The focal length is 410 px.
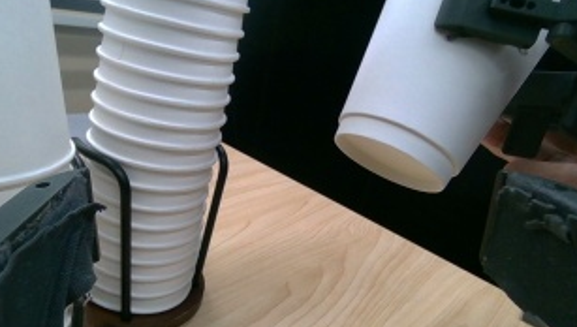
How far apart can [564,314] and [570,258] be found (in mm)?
11

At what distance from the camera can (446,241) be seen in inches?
47.57

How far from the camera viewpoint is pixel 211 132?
257 mm

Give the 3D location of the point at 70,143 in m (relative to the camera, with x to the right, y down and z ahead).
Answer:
(-0.114, -0.010, 0.203)

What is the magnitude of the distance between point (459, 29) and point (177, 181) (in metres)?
0.17

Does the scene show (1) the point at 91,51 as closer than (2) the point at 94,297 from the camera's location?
No

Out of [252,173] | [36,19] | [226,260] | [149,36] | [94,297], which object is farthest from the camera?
[252,173]

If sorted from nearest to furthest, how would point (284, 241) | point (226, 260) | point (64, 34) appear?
point (226, 260) → point (284, 241) → point (64, 34)

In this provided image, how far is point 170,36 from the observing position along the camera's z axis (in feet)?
0.71

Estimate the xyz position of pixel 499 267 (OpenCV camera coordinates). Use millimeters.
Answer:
(46, 23, 93)

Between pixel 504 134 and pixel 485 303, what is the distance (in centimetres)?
25.3

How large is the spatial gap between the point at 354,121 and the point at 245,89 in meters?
1.47

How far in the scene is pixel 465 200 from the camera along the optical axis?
1.16 meters

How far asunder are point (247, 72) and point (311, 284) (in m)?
1.33

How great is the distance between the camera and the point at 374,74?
0.657 feet

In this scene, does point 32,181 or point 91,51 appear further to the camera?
point 91,51

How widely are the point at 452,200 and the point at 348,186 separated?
337 millimetres

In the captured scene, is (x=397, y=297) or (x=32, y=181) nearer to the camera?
(x=32, y=181)

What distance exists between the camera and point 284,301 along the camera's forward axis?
0.35m

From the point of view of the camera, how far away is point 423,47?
19.0 centimetres

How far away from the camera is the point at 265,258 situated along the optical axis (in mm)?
402

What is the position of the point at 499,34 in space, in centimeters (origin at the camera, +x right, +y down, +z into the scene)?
(8.5, -5.2, 17.7)

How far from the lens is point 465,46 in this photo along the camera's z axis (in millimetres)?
186
